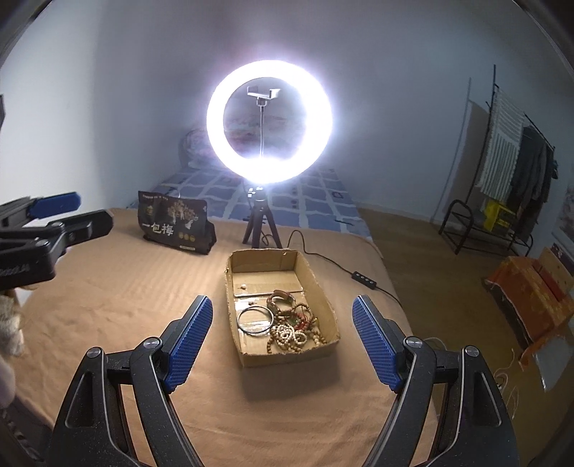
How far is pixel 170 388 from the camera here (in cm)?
6.2

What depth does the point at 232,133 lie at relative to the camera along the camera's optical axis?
42.7 cm

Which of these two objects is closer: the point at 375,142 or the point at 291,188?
the point at 291,188

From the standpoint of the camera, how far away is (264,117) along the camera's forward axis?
399 mm

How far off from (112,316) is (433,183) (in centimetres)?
230.6

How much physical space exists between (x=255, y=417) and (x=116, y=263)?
505 mm

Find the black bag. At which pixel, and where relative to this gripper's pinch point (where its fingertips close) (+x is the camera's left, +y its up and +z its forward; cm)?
(176,223), offset (28.5, 7.8, 41.2)

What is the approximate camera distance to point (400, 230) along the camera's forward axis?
160.8 cm

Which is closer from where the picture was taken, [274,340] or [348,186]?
[274,340]

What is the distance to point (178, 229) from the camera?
0.544 metres

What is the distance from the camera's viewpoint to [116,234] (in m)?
0.567

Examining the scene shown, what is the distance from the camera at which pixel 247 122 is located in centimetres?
41.2

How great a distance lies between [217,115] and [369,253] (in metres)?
0.584

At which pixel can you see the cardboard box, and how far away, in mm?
(312, 291), 452 mm

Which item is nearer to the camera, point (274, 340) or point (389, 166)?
point (274, 340)

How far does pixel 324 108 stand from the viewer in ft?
1.160

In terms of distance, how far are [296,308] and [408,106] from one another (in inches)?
71.03

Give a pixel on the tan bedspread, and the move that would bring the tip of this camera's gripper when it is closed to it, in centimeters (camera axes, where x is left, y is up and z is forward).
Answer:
(126,287), offset (36.7, -7.8, 28.3)

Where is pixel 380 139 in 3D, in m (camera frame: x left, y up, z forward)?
(-0.786, 0.802, 1.528)

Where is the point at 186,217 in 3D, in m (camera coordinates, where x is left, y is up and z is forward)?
(0.247, 0.056, 0.531)

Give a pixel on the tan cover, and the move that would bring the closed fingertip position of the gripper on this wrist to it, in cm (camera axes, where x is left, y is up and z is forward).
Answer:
(144,305), offset (29.6, -10.6, 25.8)
